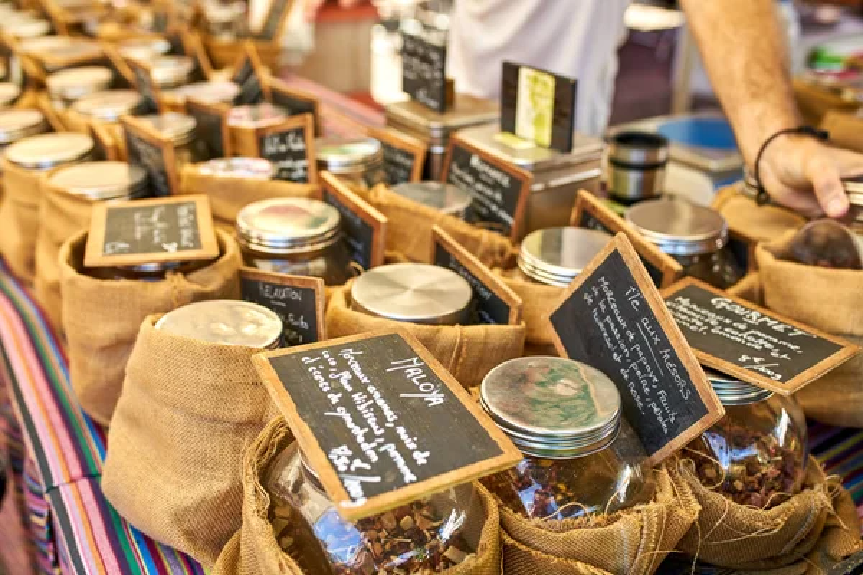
From where the picture was taken, the silver metal lid @ 553,406 is about 94.0 cm away.
Depth-wise, the metal container @ 544,171 exceeds the wooden sign frame @ 410,489 by 51.1 cm.
The burlap sack @ 183,439 appears at a camera distance of 103.7 cm.
From the viewpoint of this photo, the spot at 118,272 is 118.5 cm away.
The camera's distance to the glass jar @ 564,440 comes out to 91.0 cm.
Of the spot at 781,479 and the spot at 327,411, the shallower in depth is the spot at 327,411.
The camera's distance to the spot at 862,309 comes out to 113.3 cm.
